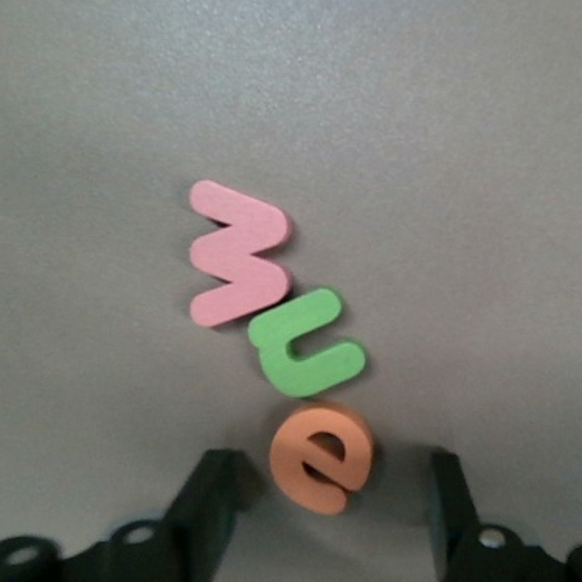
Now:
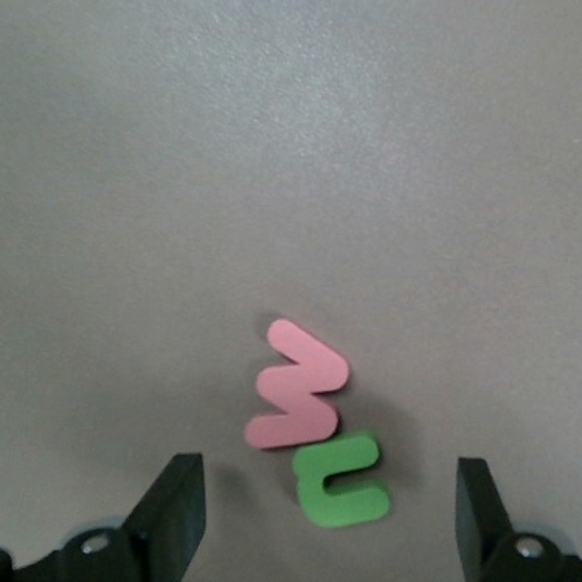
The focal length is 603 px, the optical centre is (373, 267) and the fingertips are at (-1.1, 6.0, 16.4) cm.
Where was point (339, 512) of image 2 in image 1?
[311, 378]
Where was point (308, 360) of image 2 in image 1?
[239, 219]
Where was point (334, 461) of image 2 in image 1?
[294, 323]
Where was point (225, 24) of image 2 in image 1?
out of view
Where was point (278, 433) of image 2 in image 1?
[226, 306]
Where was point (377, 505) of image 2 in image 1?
[352, 361]
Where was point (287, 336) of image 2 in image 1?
[211, 196]
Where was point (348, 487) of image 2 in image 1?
[316, 348]
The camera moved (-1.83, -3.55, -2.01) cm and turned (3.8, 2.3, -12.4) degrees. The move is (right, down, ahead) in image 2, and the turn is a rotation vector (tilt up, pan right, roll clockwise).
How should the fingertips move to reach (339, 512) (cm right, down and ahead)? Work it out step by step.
Same point in image 1: (311, 378)
Lens distortion: small
With the camera's turn undone = (311, 378) rotated by (-3.8, -2.3, 12.4) degrees = (258, 401)
Shift in y = 401 - 512 = -111 px
Pixels from centre = 401 - 267 = 134 px
Depth = (focal length × move down - pixels from centre × move ahead) / shift = (603 × (-3.55) - 134 × (-2.01)) / (-111) = (-2140.65 - (-269.34)) / (-111) = -1871.31 / (-111) = 16.9 cm
Right of the camera = (x - centre x) × depth / focal length = (339 - 373) × 16.9 / 603 = -1.0 cm
Down from the camera = (y - centre y) × depth / focal length = (512 - 267) × 16.9 / 603 = 6.9 cm
From the fingertips = (right, down, depth) - fingertips = (-1.0, 6.9, 16.9) - (-1.1, 6.0, 16.4) = (0.1, 0.9, 0.5) cm
Would the fingertips close on that exact spot? yes
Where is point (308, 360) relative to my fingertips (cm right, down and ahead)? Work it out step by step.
Same point in image 1: (239, 219)
Lens distortion: small
With the camera's turn undone = (239, 219) rotated by (-3.8, -2.3, 12.4) degrees = (223, 228)
Shift in y = 228 - 360 = -132 px
Pixels from centre = 228 - 267 = -39 px
Depth = (focal length × move down - pixels from centre × move ahead) / shift = (603 × (-3.55) - (-39) × (-2.01)) / (-132) = (-2140.65 - 78.39) / (-132) = -2219.04 / (-132) = 16.8 cm
Right of the camera = (x - centre x) × depth / focal length = (308 - 373) × 16.8 / 603 = -1.8 cm
Down from the camera = (y - centre y) × depth / focal length = (360 - 267) × 16.8 / 603 = 2.6 cm
From the fingertips = (right, down, depth) - fingertips = (-1.8, 2.6, 16.8) - (-1.1, 6.0, 16.4) = (-0.7, -3.4, 0.4) cm
Would the fingertips close on that exact spot? no
